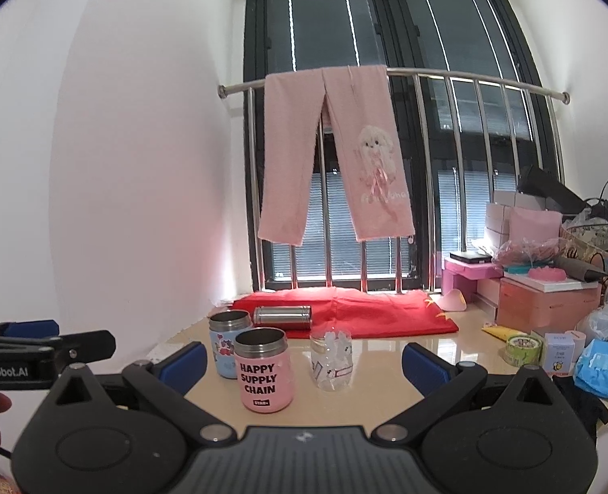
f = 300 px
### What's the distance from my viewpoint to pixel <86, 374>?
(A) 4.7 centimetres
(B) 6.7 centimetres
(B)

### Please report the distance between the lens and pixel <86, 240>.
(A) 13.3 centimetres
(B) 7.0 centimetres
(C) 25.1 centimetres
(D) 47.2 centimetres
(D)

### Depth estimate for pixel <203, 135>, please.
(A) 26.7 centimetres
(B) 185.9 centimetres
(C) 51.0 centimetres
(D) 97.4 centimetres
(D)

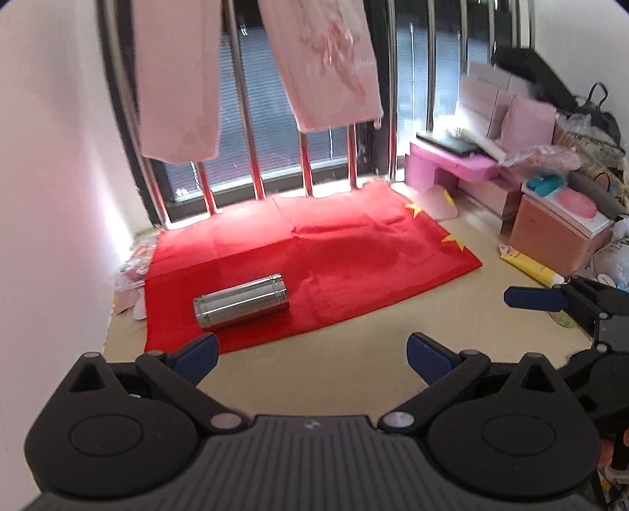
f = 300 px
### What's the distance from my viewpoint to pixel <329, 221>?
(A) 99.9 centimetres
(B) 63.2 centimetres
(B)

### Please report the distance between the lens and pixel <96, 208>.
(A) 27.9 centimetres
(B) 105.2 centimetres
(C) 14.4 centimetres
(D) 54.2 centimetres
(D)

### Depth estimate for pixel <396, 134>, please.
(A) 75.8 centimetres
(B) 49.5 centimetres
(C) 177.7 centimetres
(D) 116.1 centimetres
(A)

